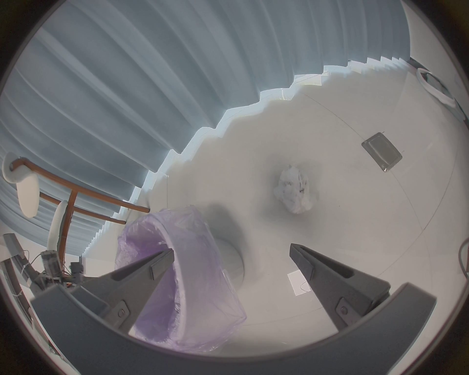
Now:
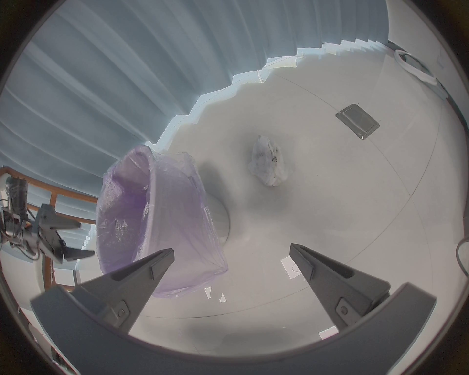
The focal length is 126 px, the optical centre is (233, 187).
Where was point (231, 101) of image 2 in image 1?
[258, 118]
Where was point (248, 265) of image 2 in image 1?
[265, 284]
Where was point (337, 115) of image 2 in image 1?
[363, 144]
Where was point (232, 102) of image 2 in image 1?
[259, 120]
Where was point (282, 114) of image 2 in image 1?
[309, 139]
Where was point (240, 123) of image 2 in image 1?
[267, 144]
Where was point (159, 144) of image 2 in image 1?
[183, 155]
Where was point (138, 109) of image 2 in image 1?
[165, 118]
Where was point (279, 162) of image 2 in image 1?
[306, 193]
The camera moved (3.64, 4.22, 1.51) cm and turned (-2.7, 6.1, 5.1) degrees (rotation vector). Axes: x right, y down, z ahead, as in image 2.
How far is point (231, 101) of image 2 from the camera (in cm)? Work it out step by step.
In image 1: (258, 118)
Lens distortion: too large to triangulate
Depth ≈ 48.2 cm
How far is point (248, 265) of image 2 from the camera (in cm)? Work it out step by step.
In image 1: (265, 284)
Lens distortion: too large to triangulate
Depth ≈ 27.7 cm
